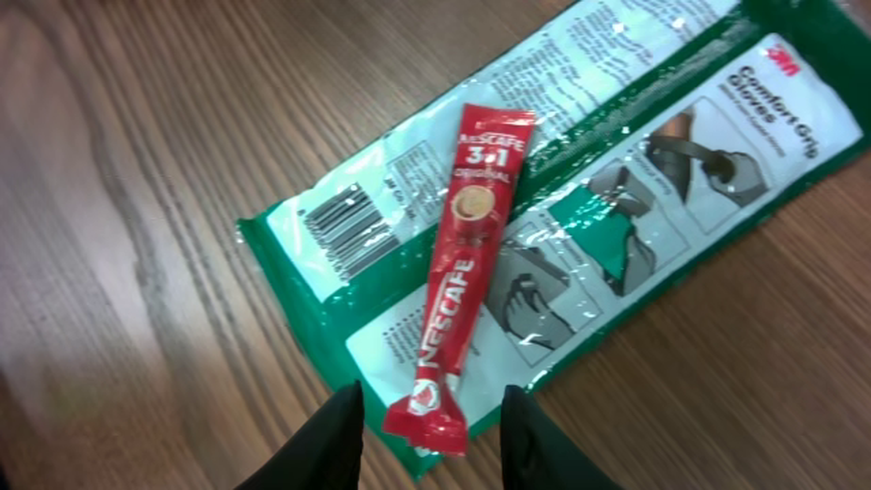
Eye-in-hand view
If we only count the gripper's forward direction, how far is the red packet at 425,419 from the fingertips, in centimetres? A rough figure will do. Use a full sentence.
The approach-axis offset between the TCP and the red packet at 425,419 is 5 cm.

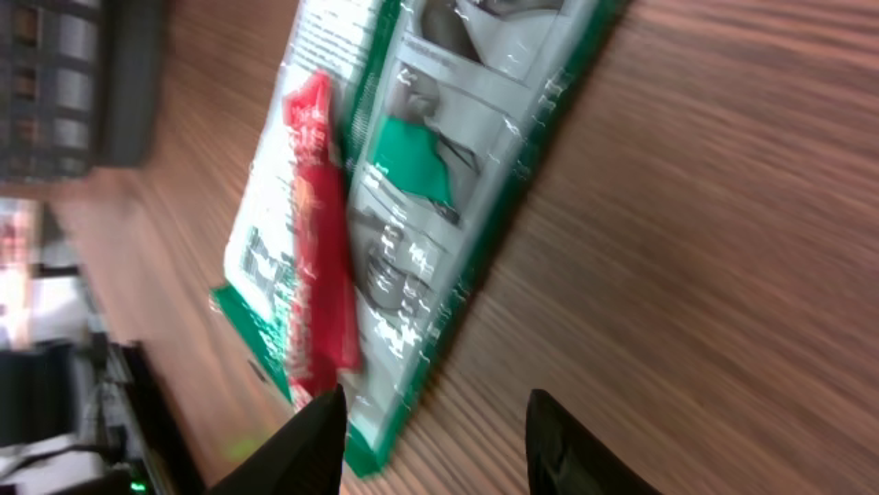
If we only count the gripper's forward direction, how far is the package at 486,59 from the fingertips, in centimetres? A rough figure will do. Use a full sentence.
The approach-axis offset between the TCP and the package at 486,59 is 7 cm.

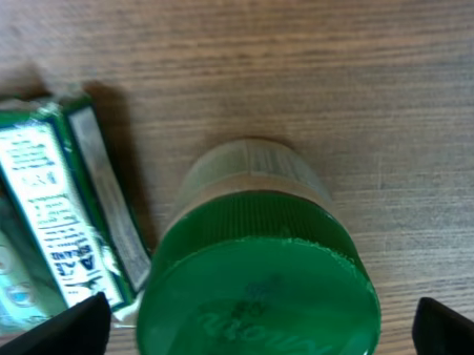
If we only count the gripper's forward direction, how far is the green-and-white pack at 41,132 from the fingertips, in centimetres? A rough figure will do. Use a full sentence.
The approach-axis offset between the TCP and the green-and-white pack at 41,132 is 4 cm.

